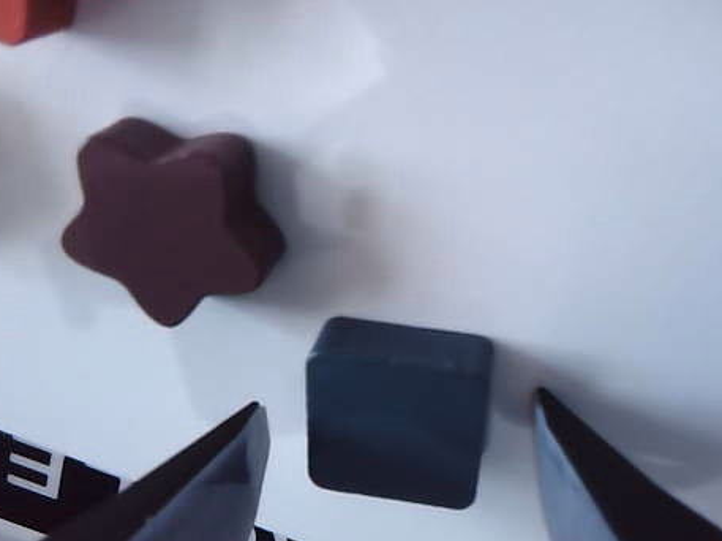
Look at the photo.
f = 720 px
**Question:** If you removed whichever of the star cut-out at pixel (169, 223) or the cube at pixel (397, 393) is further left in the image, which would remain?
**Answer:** the cube

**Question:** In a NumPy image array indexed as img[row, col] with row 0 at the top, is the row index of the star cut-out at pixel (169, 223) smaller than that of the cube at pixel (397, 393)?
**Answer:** yes

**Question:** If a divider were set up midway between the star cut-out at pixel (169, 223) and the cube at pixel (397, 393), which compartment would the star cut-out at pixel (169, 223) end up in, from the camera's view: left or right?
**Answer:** left

